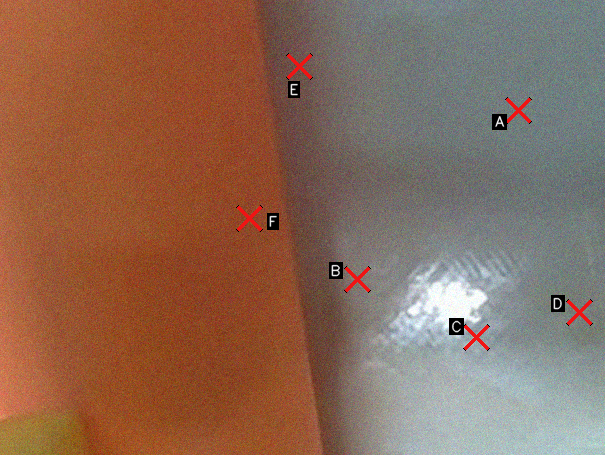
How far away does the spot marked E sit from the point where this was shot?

~3.5 in

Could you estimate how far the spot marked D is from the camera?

~3.6 in

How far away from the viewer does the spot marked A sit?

~3.3 in

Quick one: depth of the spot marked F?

~3.8 in

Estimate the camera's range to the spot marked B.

~3.8 in

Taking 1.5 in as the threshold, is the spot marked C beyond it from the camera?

yes

